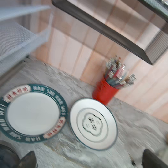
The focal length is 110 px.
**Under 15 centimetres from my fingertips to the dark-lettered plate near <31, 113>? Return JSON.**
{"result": false}

